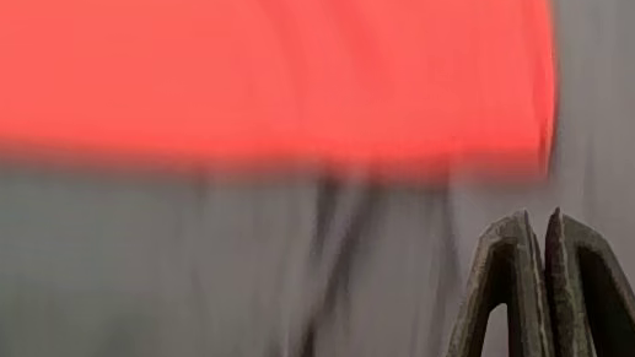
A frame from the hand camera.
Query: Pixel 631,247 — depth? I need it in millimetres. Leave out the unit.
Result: 256
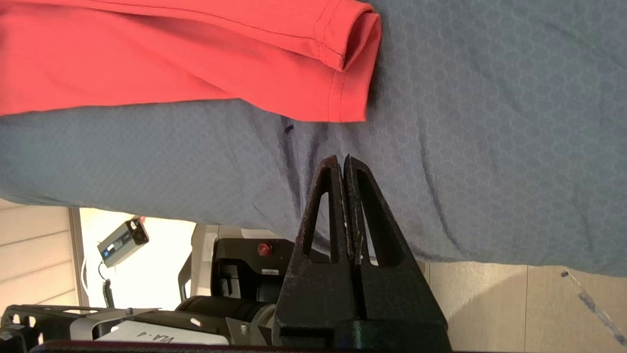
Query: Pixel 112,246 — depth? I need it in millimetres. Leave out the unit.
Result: 1170
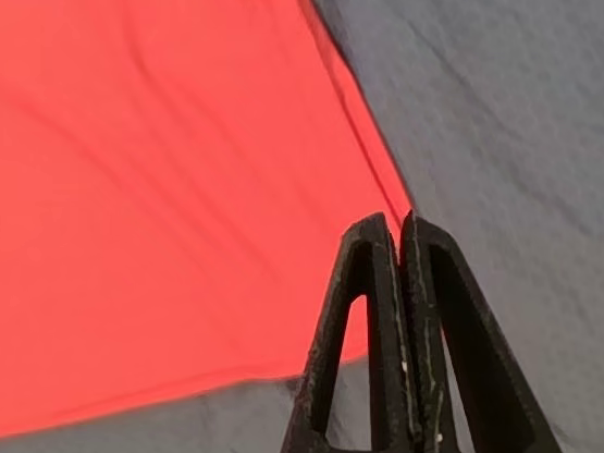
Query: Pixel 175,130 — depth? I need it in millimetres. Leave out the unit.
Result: 334
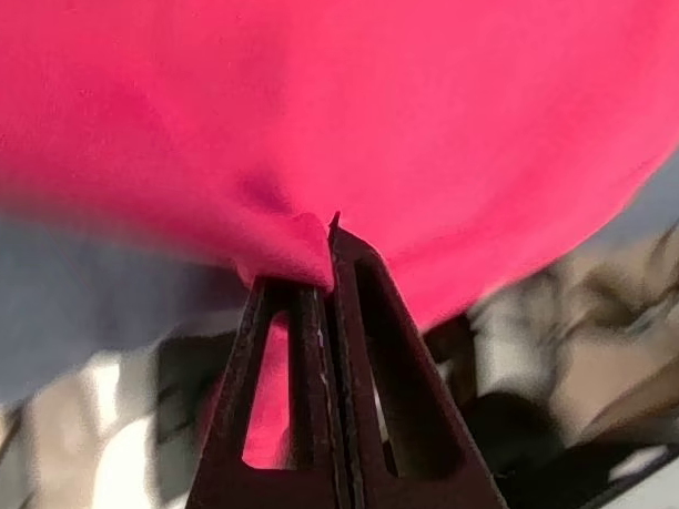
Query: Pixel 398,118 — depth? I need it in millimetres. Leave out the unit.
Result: 148
